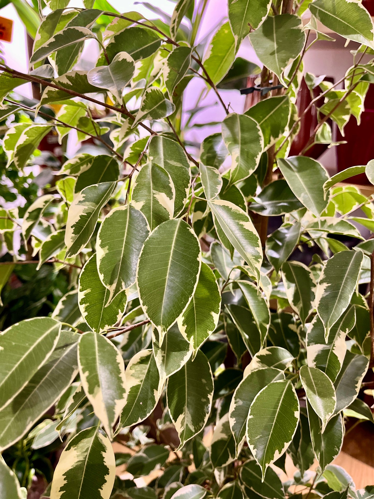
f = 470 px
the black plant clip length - 3.2cm.
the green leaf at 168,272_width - 3.0cm.
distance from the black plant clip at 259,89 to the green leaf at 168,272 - 18.6cm.
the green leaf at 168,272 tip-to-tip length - 6.2cm.
